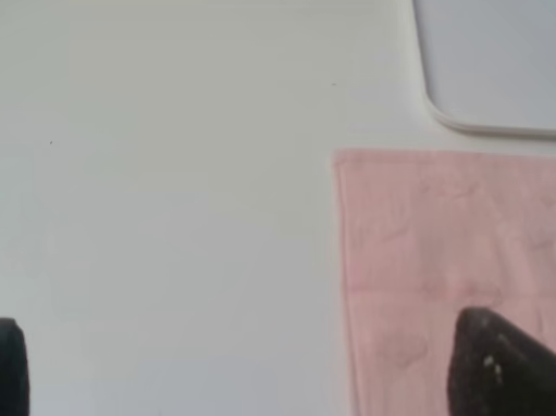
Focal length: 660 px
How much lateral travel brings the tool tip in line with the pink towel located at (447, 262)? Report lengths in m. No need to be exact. right by 0.13 m
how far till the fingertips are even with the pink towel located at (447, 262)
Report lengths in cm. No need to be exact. roughly 23 cm
